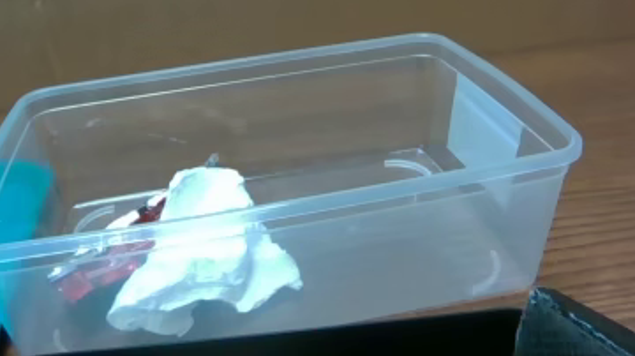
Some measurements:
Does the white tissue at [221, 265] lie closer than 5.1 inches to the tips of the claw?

No

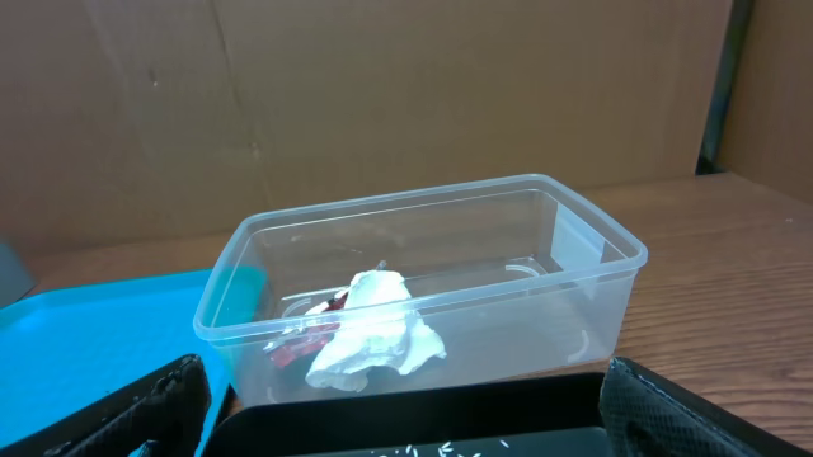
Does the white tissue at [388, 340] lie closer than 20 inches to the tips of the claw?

Yes

